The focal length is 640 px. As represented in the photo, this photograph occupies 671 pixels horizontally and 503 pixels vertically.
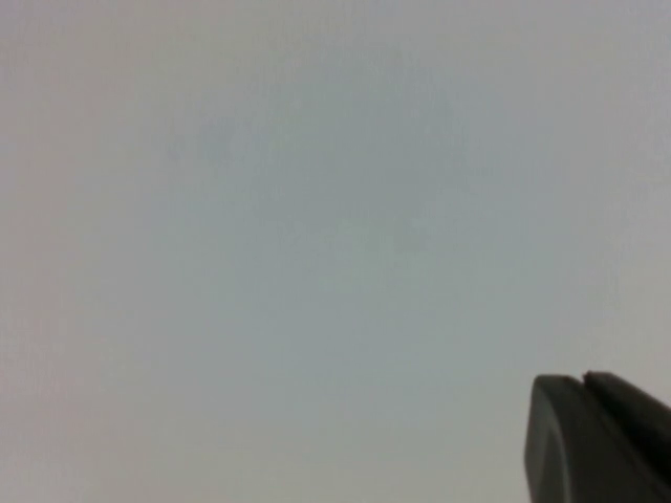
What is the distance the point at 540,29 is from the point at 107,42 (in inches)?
11.29

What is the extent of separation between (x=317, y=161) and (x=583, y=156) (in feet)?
0.626

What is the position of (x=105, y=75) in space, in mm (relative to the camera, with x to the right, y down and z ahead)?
(-157, -123, 436)

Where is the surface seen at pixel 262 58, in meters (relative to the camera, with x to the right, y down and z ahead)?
(-0.050, -0.134, 0.430)

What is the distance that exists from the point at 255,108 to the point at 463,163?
15.4cm

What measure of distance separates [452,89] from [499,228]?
112mm

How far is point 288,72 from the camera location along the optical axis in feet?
1.423

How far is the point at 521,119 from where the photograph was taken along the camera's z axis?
449 mm

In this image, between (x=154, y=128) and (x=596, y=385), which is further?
(x=154, y=128)

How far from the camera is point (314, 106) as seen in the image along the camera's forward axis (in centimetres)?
44.3

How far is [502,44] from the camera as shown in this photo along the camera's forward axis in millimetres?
429

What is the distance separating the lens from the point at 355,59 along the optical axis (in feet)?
1.414

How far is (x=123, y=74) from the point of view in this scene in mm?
435

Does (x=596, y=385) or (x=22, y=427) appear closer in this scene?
(x=596, y=385)

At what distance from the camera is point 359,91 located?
0.439 meters

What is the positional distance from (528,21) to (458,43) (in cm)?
4.7

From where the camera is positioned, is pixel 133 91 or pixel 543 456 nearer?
pixel 543 456

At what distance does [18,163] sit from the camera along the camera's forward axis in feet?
1.512

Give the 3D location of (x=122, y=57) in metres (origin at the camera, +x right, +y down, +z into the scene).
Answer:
(-0.144, -0.134, 0.430)

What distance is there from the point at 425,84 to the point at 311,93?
7.8 centimetres

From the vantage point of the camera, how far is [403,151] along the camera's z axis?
0.457 m
